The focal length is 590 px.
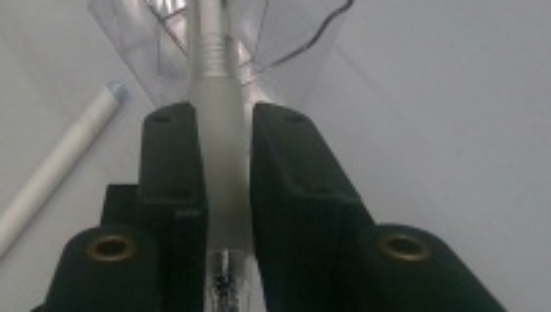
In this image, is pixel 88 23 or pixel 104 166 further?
pixel 88 23

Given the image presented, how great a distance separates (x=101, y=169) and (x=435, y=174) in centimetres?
16.5

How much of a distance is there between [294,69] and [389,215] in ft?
0.333

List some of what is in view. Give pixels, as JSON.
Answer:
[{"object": "clear pen", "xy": [213, 80]}]

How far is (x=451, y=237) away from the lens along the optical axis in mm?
302

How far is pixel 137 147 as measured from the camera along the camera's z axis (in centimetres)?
29.0

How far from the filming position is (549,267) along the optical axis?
30.5 cm

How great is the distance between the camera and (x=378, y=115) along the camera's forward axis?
32.2cm

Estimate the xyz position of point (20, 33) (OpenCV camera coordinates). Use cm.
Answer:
(-14.0, -6.7, 30.4)

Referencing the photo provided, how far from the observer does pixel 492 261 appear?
0.987 ft

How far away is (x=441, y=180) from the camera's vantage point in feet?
1.027

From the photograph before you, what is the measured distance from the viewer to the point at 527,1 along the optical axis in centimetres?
36.7

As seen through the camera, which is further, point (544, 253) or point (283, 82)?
point (544, 253)

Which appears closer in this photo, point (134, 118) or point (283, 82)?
point (283, 82)

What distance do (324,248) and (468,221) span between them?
0.251 m

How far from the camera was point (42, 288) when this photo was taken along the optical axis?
0.841 feet

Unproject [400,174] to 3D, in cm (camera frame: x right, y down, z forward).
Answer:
(6.0, 0.9, 31.1)

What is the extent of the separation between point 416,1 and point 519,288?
0.162 metres
